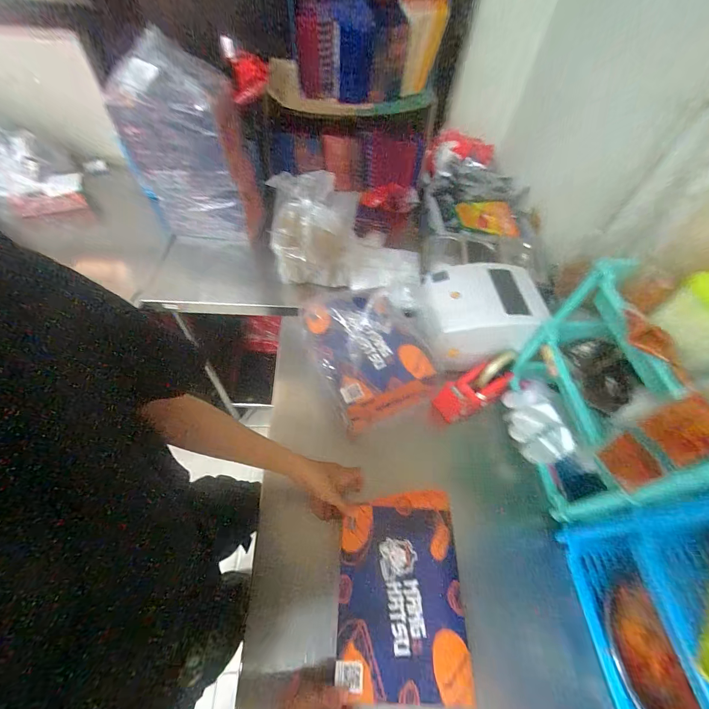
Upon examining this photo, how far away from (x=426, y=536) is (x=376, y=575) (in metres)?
0.09

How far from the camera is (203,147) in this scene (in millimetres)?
667

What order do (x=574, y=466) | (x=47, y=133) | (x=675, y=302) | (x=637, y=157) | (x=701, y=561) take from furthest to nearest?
1. (x=47, y=133)
2. (x=637, y=157)
3. (x=574, y=466)
4. (x=675, y=302)
5. (x=701, y=561)

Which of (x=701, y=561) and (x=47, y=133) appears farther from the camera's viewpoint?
(x=47, y=133)

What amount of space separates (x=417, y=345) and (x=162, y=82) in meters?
0.72

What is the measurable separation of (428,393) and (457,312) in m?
0.16

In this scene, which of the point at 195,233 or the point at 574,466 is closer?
the point at 574,466

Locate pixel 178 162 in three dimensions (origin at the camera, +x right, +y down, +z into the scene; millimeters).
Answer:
(-380, -415, 690)

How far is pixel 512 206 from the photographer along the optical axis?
1.01 metres

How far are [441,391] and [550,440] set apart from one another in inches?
8.10

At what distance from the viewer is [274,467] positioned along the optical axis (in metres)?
0.45

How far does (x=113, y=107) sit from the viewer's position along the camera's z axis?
0.63 meters

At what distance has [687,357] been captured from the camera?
15.65 inches

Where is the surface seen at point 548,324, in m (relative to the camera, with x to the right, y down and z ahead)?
(0.350, -0.053, 0.575)

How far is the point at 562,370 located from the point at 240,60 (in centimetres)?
103.3

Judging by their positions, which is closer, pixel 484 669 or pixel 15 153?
pixel 484 669

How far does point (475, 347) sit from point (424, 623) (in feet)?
1.46

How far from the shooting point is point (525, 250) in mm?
829

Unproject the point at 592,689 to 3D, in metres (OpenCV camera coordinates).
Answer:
(0.379, 0.533, 0.509)

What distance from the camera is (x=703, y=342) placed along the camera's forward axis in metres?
0.39

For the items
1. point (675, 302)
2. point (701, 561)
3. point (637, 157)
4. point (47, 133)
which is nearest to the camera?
point (701, 561)

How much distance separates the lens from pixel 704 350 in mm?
391

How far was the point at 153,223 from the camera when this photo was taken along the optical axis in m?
1.03
